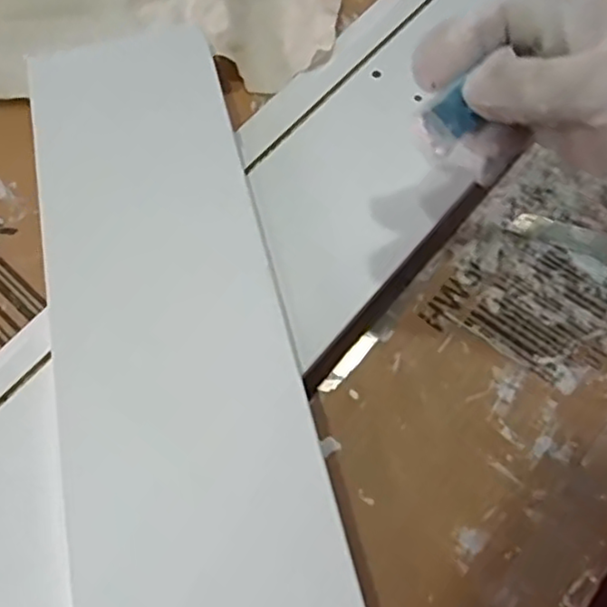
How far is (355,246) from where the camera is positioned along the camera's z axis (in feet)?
1.222

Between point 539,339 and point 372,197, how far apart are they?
0.122m

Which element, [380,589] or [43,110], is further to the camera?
[43,110]

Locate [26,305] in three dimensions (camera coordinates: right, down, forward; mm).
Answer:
(-170, 1, 387)

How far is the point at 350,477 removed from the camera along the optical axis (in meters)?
0.359

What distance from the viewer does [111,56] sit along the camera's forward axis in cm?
41.0

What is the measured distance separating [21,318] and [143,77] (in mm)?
171

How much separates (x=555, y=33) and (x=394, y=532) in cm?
24.7

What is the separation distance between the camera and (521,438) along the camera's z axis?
37.5 centimetres

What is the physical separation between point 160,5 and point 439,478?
1.249 ft

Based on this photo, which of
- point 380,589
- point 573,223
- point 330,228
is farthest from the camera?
point 573,223

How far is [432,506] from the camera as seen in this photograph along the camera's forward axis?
356 mm

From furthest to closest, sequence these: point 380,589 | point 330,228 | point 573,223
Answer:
1. point 573,223
2. point 330,228
3. point 380,589

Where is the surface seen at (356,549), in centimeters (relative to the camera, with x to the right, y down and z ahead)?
(2.3, 11.9, 34.5)

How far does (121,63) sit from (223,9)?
0.333 ft

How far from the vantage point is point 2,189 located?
1.370ft

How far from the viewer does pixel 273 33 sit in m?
0.473

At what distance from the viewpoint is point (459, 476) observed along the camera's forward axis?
0.364 metres

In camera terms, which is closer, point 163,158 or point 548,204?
point 163,158

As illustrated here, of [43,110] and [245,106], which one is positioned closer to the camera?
[43,110]

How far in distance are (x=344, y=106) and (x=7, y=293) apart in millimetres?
242

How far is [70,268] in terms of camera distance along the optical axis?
0.346 metres

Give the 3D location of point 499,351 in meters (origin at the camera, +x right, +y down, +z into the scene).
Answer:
(0.107, 0.025, 0.393)
